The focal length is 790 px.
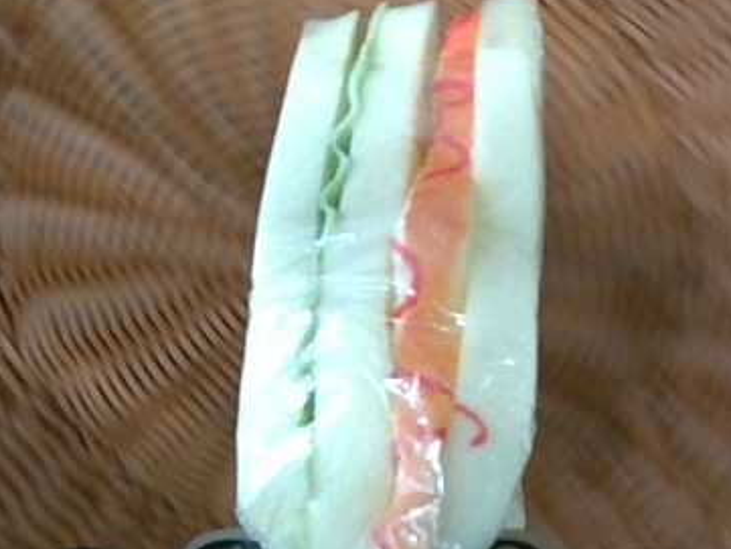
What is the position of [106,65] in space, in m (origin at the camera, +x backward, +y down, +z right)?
(-0.244, -0.063, -0.077)

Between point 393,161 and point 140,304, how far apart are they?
0.16 meters

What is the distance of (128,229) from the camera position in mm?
259

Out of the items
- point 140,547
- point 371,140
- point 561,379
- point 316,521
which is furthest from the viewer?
point 140,547

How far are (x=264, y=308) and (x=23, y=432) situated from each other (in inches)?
7.12

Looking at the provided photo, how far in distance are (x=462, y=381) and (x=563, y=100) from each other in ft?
0.44

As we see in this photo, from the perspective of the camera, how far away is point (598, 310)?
23.6cm

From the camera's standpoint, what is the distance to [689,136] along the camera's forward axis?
0.21 m

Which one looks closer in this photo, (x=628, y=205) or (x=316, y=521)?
(x=316, y=521)

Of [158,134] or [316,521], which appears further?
[158,134]

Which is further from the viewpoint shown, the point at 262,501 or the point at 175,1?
the point at 175,1

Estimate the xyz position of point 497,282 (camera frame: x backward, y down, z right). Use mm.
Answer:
(-119, 1, 20)

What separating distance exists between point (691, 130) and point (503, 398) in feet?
0.43

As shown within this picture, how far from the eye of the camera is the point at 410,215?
0.12 m

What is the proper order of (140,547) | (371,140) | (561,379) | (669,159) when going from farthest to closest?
(140,547) → (561,379) → (669,159) → (371,140)

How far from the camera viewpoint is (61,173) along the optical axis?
25.5cm

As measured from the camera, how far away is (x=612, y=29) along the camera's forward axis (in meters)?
0.21

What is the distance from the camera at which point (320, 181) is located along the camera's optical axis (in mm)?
130

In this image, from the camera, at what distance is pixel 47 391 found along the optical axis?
10.81 inches

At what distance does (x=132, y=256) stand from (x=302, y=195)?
0.15m

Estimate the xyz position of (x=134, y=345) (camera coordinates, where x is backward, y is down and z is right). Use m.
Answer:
(-0.268, 0.023, -0.074)

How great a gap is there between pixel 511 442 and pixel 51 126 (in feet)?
0.64

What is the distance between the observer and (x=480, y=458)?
0.11 m
